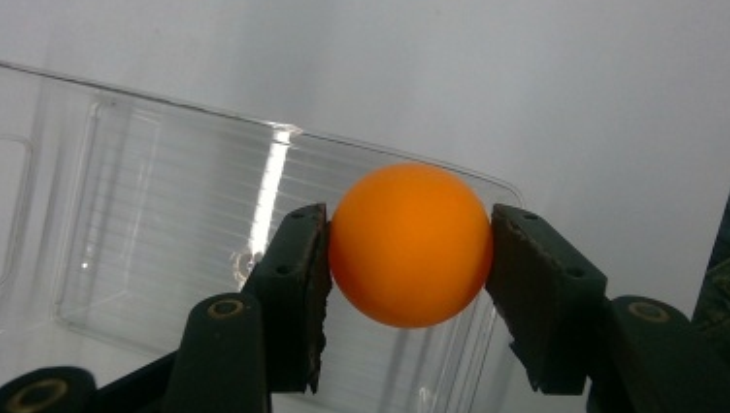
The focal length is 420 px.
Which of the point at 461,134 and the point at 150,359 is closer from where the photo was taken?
the point at 461,134

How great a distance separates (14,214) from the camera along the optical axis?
0.285 m

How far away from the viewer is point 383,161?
0.811 feet

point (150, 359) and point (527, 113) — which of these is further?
point (150, 359)

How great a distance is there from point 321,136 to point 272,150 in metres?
0.031

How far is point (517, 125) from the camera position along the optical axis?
0.771 ft

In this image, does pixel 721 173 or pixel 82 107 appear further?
pixel 82 107

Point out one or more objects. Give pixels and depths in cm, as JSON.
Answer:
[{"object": "ball", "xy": [410, 245], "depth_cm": 8.0}, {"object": "tray", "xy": [156, 231], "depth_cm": 27.0}]

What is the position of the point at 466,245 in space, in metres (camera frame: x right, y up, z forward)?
(0.020, -0.008, 0.083)

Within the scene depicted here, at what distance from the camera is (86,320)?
11.10 inches

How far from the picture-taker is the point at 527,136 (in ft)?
0.769

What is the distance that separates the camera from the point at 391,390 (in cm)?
25.2

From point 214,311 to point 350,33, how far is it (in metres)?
0.217

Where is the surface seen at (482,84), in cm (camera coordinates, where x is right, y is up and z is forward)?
(6.6, 6.9, 23.7)

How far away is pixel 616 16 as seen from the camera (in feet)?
0.735

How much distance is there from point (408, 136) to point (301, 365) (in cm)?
19.1

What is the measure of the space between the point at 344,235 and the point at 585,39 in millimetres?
211

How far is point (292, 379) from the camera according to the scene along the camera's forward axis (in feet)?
0.225
